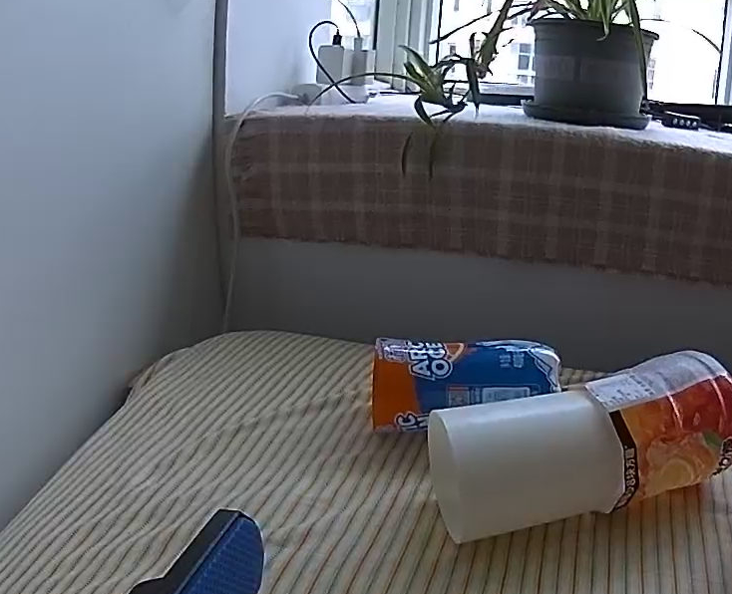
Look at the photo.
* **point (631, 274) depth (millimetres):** 550
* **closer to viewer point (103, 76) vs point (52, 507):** point (52, 507)
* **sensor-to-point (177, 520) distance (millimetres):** 332
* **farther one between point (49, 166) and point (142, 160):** point (142, 160)
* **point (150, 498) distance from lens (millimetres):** 351
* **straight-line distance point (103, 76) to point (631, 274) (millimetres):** 515
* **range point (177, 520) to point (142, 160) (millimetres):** 339
